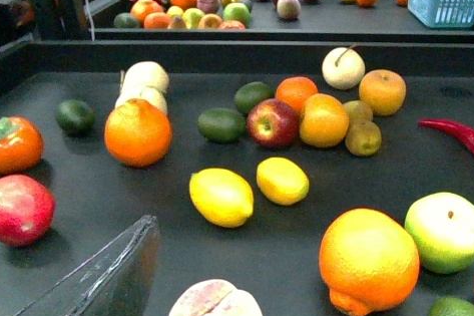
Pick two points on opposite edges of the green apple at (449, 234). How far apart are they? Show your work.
Real size ≈ 8.6 cm
Endpoints: (431, 194), (465, 268)
Size in pixels = √((465 − 431)² + (268 − 194)²) = 81 px
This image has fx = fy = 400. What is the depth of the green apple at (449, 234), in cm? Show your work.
Depth = focal length × real size / size in pixels = 400 × 8.6 / 81 = 42.5 cm
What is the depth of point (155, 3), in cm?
122.4
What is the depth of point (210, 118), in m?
0.664
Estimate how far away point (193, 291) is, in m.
0.344
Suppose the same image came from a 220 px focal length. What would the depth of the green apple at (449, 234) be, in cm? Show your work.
Depth = focal length × real size / size in pixels = 220 × 8.6 / 81 = 23.4 cm
